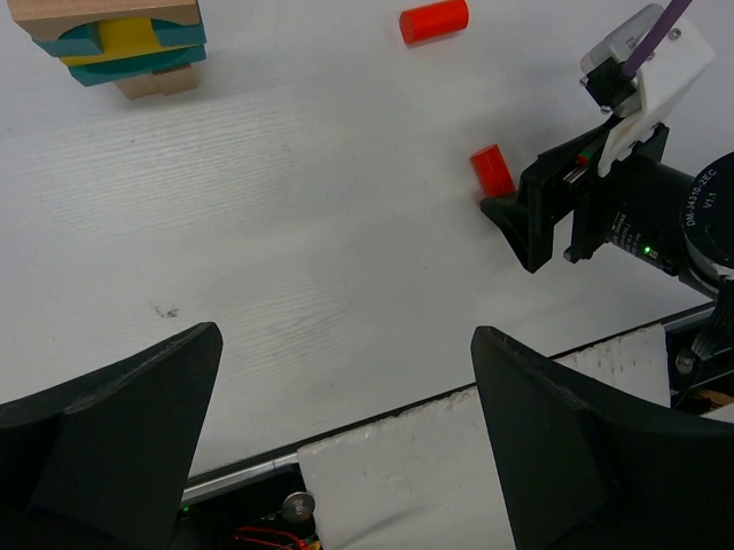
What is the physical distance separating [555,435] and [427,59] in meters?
0.356

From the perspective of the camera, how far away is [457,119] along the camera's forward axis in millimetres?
384

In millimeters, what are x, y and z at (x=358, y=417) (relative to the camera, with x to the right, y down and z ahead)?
(-4, 121, 401)

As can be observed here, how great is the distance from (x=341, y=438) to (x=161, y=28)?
330 mm

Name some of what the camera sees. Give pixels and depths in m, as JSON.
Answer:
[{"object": "white strip", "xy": [460, 458], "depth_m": 0.437}, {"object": "wood block tower", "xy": [119, 46], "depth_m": 0.237}]

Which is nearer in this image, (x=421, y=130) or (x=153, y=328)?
(x=153, y=328)

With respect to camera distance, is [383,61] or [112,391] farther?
[383,61]

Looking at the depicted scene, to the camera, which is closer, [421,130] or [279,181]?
[279,181]

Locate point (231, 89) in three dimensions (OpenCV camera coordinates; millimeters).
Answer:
(-99, -144, 334)

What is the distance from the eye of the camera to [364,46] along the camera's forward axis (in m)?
0.355

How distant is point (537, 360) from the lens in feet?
0.354

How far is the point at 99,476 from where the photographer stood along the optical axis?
0.083 m

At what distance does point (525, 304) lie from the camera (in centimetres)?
43.0

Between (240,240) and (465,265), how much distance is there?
0.198m

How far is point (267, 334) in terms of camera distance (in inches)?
14.52

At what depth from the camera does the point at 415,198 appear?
38.5 cm

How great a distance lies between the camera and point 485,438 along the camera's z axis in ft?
1.448

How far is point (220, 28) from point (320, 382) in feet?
0.944
